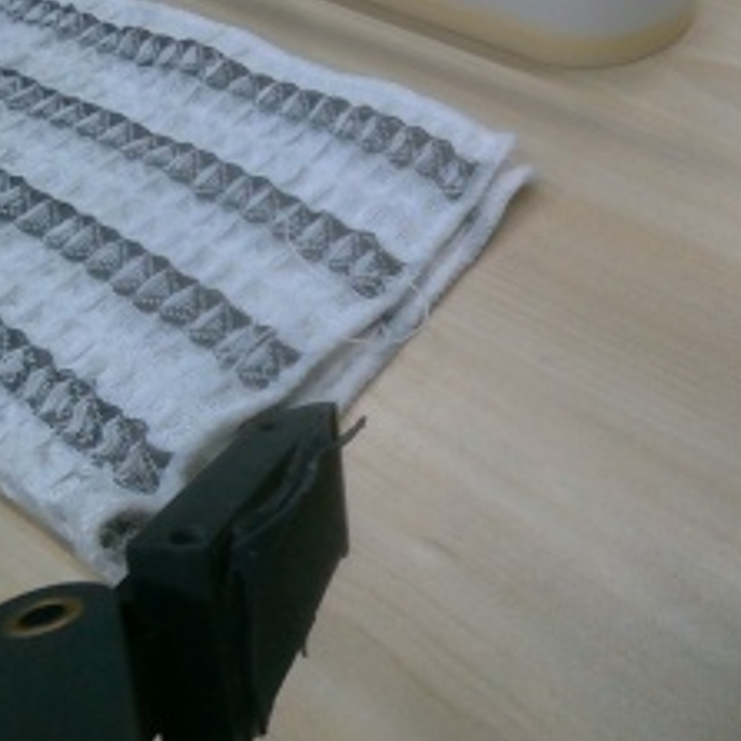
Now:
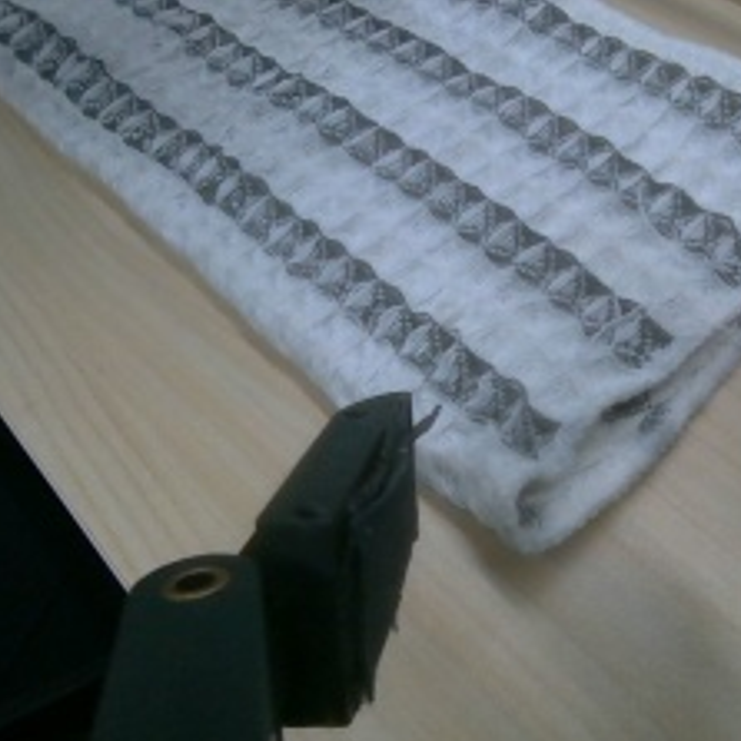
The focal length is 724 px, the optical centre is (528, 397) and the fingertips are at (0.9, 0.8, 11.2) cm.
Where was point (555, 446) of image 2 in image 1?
[167, 477]
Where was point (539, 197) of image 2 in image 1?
[197, 243]
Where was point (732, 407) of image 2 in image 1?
[373, 412]
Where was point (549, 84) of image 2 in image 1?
[224, 135]
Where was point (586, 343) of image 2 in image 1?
[220, 375]
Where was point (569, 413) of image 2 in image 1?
[184, 443]
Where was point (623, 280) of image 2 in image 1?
[264, 309]
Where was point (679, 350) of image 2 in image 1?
[303, 367]
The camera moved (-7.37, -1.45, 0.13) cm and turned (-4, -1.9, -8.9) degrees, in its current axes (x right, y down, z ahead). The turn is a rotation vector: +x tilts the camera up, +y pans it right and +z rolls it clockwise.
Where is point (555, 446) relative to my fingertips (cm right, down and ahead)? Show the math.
Match in image 1: (167, 477)
Lens distortion: small
Without the rotation = (167, 477) rotated by (4, 1.9, 8.9) degrees = (193, 372)
Shift in x = 193 - 555 = -362 px
Pixels from centre = 193 - 528 = -335 px
Depth = (focal length · move right - pixels from centre · move ahead) / shift = (724 · (-7.37) - (-335) · 0.13) / (-362) = (-5335.88 - (-43.55)) / (-362) = -5292.33 / (-362) = 14.6 cm
Right of the camera = (x - centre x) · depth / focal length = (555 - 528) · 14.6 / 724 = 0.5 cm
Down from the camera = (y - centre y) · depth / focal length = (446 - 397) · 14.6 / 724 = 1.0 cm
Offset = (right, down, depth) - fingertips = (0.5, 1.0, 14.6) - (0.9, 0.8, 11.2) = (-0.4, 0.2, 3.4) cm
Between the fingers? no
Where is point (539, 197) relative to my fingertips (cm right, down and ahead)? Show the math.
Match in image 1: (197, 243)
Lens distortion: small
Without the rotation = (197, 243) rotated by (4, 1.9, 8.9) degrees = (251, 144)
Shift in x = 251 - 539 = -288 px
Pixels from centre = 251 - 528 = -277 px
Depth = (focal length · move right - pixels from centre · move ahead) / shift = (724 · (-7.37) - (-277) · 0.13) / (-288) = (-5335.88 - (-36.01)) / (-288) = -5299.87 / (-288) = 18.4 cm
Right of the camera = (x - centre x) · depth / focal length = (539 - 528) · 18.4 / 724 = 0.3 cm
Down from the camera = (y - centre y) · depth / focal length = (197 - 397) · 18.4 / 724 = -5.1 cm
Offset = (right, down, depth) - fingertips = (0.3, -5.1, 18.4) - (0.9, 0.8, 11.2) = (-0.6, -5.9, 7.2) cm
Between the fingers? no
